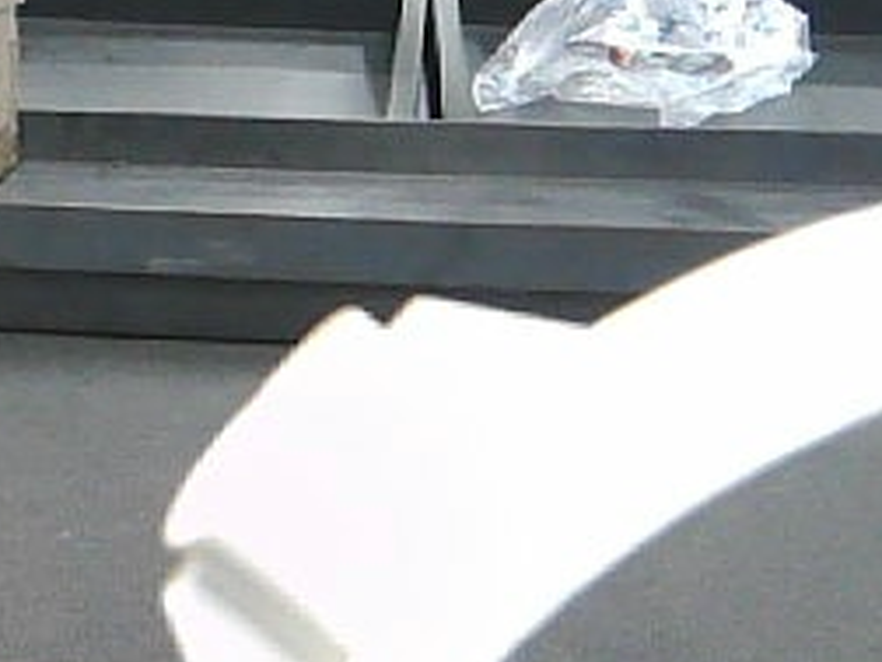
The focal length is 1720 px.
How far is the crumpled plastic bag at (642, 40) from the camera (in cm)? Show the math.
Physical span ≈ 27.8 cm
Opposite edges: (513, 31), (813, 52)
Apparent span = √((813 - 513)² + (52 - 31)²) = 301 px
Depth = focal length × physical span / apparent span = 1720 × 27.8 / 301 = 158.9 cm
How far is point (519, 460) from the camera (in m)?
0.095
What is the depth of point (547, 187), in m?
1.194
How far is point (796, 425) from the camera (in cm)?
9.4
